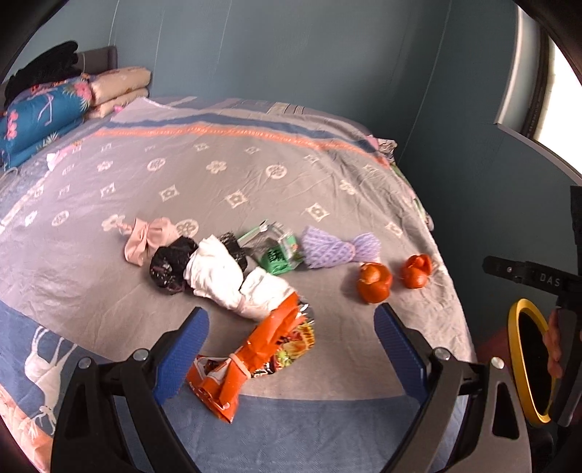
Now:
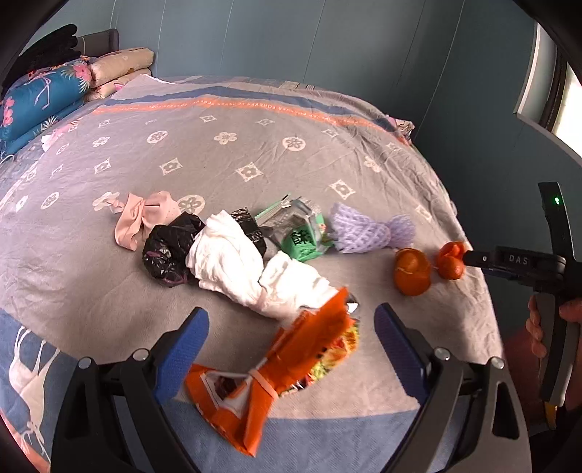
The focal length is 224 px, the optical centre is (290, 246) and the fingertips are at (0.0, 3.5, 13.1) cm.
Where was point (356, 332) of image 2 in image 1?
[310, 327]
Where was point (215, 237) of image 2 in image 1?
[206, 256]
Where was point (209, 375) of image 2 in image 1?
[200, 360]
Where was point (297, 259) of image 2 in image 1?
[271, 273]
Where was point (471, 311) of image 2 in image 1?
[435, 316]
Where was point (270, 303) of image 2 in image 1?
[248, 307]
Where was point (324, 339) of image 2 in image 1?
[281, 330]
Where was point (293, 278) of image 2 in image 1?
[267, 287]
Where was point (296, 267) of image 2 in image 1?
[270, 280]
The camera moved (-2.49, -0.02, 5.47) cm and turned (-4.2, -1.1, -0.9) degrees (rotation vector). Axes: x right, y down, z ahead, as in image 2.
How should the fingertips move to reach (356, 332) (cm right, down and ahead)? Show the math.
Same point in image 1: (310, 327)
Lens distortion: too large to triangulate
Estimated depth ≈ 14.2 cm
Right of the camera ≈ 4.5 cm
Down from the camera ≈ 5.9 cm
From the fingertips = (right, down, depth) − fingertips = (4.5, 5.9, 14.2) − (0.0, 3.5, 13.1) = (4.5, 2.4, 1.1) cm
Between the fingers? no
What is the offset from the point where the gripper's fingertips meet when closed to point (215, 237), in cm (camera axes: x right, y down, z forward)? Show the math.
Same point in image 1: (206, 256)
Lens distortion: small
Without the rotation = (206, 256) rotated by (4.2, 1.1, 0.9) degrees = (211, 238)
Disparity in x = 211 − 215 = -4 px, too small to triangulate
Estimated depth ≈ 17.6 cm
Right of the camera ≈ -6.2 cm
Down from the camera ≈ -0.7 cm
From the fingertips = (right, down, depth) − fingertips = (-6.2, -0.7, 17.6) − (0.0, 3.5, 13.1) = (-6.2, -4.2, 4.5) cm
Between the fingers? no
